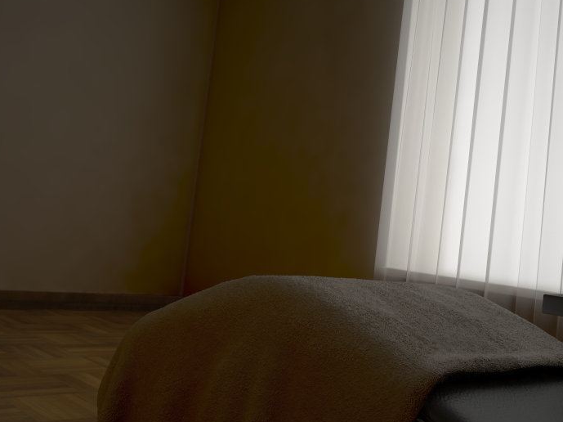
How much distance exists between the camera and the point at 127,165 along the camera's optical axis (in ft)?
14.7

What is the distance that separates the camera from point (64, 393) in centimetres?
235

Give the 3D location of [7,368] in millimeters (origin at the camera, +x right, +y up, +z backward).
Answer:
(-971, -555, -2606)

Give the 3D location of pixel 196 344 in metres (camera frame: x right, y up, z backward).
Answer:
(-0.16, -0.25, -1.39)

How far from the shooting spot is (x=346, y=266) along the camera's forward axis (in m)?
3.74

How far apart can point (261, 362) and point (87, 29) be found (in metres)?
3.46

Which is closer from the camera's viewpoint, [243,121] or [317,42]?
[317,42]

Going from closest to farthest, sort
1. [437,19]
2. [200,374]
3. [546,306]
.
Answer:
[200,374], [546,306], [437,19]

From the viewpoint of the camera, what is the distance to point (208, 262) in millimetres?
4614

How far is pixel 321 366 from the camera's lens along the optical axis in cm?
115

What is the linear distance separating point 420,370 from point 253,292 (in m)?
0.36

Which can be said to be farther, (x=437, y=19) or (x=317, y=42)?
(x=317, y=42)

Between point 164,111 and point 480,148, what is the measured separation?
2237 millimetres

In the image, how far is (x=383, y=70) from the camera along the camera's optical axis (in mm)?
3686

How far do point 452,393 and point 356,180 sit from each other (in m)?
2.71

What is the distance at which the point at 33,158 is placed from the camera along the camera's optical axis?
4.06 meters

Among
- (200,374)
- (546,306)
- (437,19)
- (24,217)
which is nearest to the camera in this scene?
(200,374)

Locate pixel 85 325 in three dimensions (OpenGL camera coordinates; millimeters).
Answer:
(-1002, -583, -3738)

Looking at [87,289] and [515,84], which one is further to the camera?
[87,289]

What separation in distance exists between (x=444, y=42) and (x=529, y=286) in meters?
1.17

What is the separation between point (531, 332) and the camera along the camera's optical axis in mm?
1449

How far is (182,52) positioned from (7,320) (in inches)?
79.6

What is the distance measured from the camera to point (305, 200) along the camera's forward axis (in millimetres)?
4017
